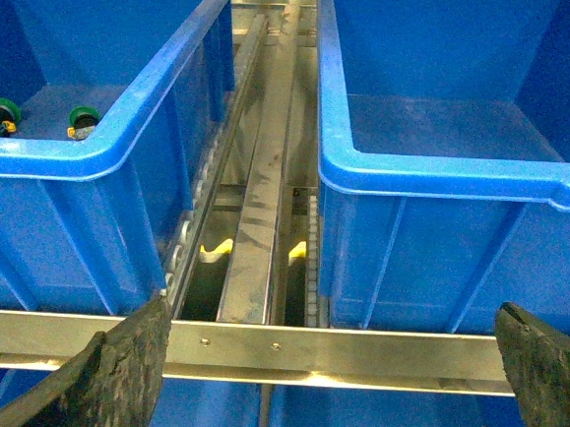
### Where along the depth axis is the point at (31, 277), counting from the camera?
The camera is 28.9 centimeters from the point at (31, 277).

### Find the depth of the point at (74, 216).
I'd estimate 24.2 centimeters.

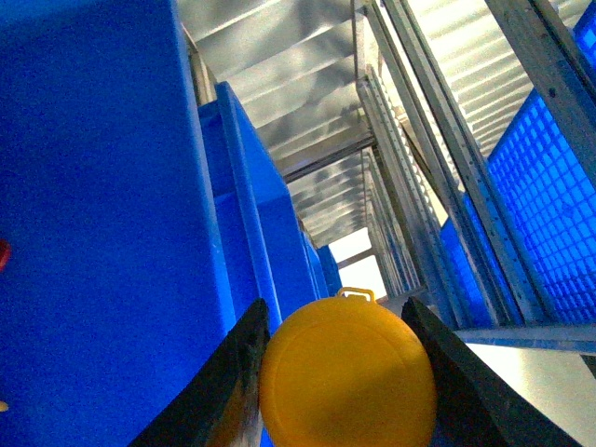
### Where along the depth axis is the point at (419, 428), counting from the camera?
The camera is 7.3 centimeters from the point at (419, 428).

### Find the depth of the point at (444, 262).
I'd estimate 105.9 centimeters.

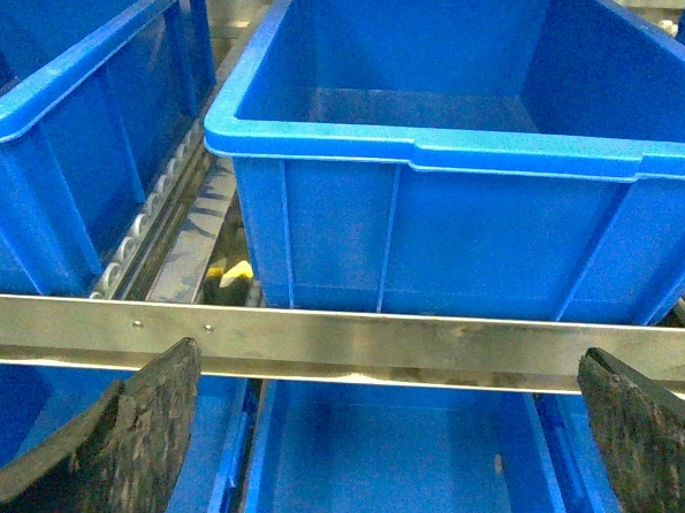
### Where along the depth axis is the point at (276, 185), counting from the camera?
The camera is 27.2 centimeters from the point at (276, 185).

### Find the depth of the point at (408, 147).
I'd estimate 24.1 centimeters.

